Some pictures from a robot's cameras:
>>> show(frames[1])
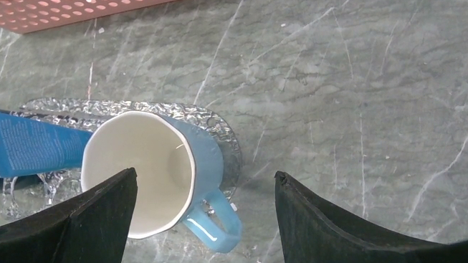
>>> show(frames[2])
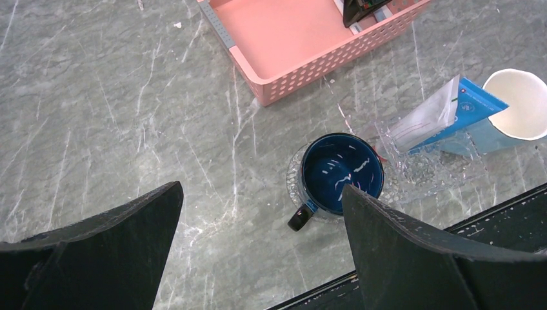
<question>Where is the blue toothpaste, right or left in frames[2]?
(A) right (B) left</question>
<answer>A</answer>
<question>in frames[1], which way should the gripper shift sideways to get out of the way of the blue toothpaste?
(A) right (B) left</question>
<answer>A</answer>
